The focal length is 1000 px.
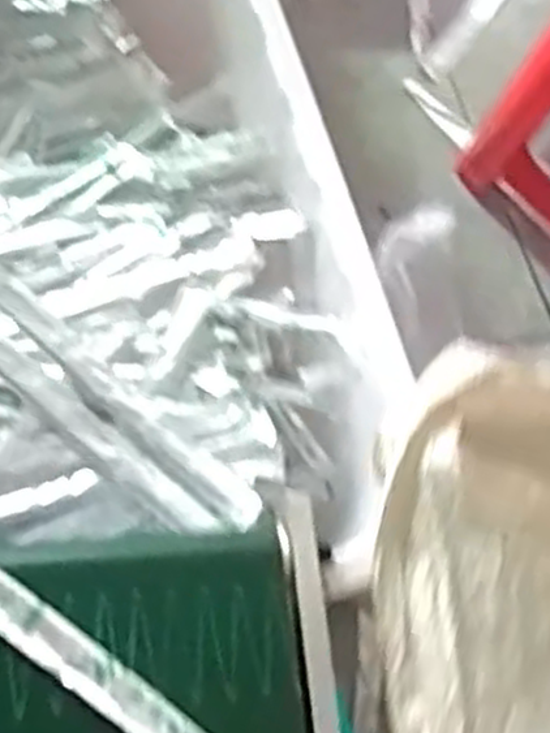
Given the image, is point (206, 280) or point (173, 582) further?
point (206, 280)

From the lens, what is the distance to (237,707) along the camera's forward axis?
0.580 m

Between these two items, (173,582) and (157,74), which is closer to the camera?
(173,582)

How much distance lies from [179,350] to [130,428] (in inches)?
3.05

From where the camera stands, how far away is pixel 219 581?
60.4 cm

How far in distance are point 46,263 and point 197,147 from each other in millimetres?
176

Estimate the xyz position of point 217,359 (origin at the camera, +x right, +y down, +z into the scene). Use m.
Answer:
(-0.047, -0.006, 0.799)

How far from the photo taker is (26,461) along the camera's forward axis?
2.419 feet

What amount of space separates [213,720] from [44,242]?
1.325ft

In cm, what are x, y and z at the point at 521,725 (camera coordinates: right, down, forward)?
(8.6, 12.6, 37.4)

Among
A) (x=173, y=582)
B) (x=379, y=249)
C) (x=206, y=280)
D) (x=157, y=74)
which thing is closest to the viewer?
(x=173, y=582)

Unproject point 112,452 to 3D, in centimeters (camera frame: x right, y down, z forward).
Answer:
(-12.3, 6.4, 75.0)

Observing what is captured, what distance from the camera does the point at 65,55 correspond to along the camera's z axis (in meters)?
0.891

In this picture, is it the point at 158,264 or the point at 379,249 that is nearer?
the point at 379,249

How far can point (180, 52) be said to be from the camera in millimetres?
981

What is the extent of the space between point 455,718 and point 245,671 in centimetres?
24.8

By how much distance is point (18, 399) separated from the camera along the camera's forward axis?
29.19 inches

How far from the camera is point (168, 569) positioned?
1.990 feet

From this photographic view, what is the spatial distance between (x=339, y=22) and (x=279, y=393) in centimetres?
72.1

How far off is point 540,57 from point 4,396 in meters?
0.683

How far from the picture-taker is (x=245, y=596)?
60.4 cm

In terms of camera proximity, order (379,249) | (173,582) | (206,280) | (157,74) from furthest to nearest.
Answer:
(157,74) → (206,280) → (379,249) → (173,582)

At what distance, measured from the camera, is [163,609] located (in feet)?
1.946
